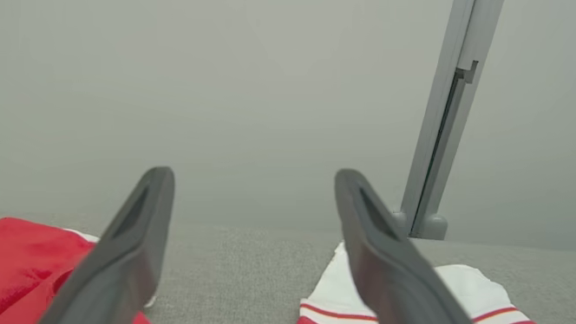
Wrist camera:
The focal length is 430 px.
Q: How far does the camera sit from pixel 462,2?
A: Its depth is about 602 mm.
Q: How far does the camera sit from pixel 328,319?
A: Its depth is about 292 mm.
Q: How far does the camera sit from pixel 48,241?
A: Its depth is about 308 mm.
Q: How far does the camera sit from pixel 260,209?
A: Its depth is about 723 mm.
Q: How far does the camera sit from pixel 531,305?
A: Its depth is about 346 mm.
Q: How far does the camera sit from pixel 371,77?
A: Its depth is about 639 mm.
